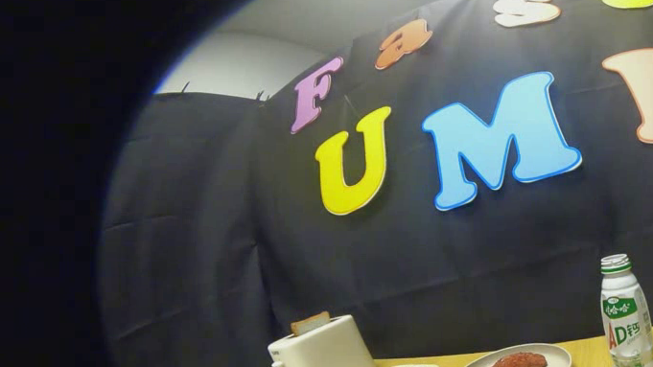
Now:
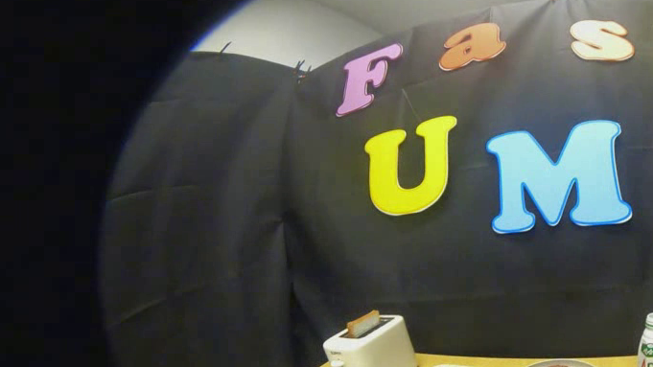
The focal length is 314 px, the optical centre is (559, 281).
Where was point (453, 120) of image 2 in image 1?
[387, 109]
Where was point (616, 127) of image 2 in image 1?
[548, 76]
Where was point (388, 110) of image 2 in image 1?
[333, 117]
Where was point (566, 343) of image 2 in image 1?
[537, 326]
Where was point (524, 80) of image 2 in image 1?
[453, 59]
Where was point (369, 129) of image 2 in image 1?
[318, 138]
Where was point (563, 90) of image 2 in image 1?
[492, 58]
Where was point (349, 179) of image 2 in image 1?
[304, 189]
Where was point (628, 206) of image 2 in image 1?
[576, 150]
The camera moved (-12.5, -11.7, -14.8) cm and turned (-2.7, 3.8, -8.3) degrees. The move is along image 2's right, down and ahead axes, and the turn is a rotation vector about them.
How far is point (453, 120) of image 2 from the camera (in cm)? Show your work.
In image 1: (387, 109)
Lens distortion: too large to triangulate
Depth by eye ≈ 73.6 cm
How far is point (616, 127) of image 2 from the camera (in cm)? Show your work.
In image 1: (548, 76)
Lens distortion: too large to triangulate
Depth by eye ≈ 70.4 cm
